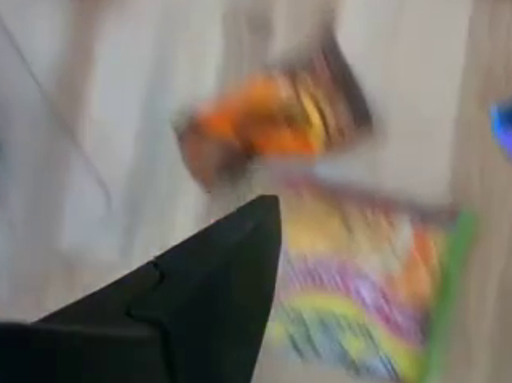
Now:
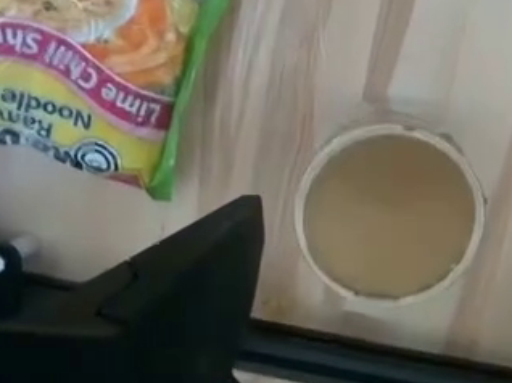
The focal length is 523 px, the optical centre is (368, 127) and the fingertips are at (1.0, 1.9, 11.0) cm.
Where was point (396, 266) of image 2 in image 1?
out of view
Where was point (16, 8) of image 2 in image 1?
[326, 248]
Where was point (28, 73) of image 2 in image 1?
[332, 299]
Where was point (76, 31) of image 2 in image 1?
[366, 264]
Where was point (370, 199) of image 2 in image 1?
out of view
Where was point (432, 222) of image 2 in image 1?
out of view
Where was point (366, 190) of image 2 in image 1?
out of view
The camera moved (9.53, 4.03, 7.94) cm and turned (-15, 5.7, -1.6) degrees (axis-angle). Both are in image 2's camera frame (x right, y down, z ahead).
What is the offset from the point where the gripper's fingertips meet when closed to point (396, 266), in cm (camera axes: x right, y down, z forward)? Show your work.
Same point in image 1: out of view, so can't triangulate
Depth ≈ 16.3 cm
Right of the camera = (x - centre x) * depth / focal length = (396 - 368) * 16.3 / 523 = 0.9 cm
Down from the camera = (y - centre y) * depth / focal length = (266 - 127) * 16.3 / 523 = 4.3 cm
Offset = (right, down, depth) - fingertips = (0.9, 4.3, 16.3) - (1.0, 1.9, 11.0) = (-0.1, 2.4, 5.3) cm
Would the fingertips close on that exact spot? no
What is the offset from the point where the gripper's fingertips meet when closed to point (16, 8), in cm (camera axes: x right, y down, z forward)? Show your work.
Same point in image 1: (326, 248)
Lens distortion: small
With the camera's turn undone = (326, 248) rotated by (15, -5.7, 1.6) degrees = (273, 108)
Parallax in x = 273 - 16 = 257 px
Pixels from centre = 273 - 368 = -95 px
Depth = (focal length * move right - pixels from centre * move ahead) / parallax = (523 * 9.53 - (-95) * 7.94) / 257 = (4984.19 - (-754.3)) / 257 = 5738.49 / 257 = 22.3 cm
Right of the camera ≈ -15.2 cm
Down from the camera ≈ -5.1 cm
Offset = (right, down, depth) - fingertips = (-15.2, -5.1, 22.3) - (1.0, 1.9, 11.0) = (-16.2, -7.0, 11.3) cm
Would the fingertips close on that exact spot? no
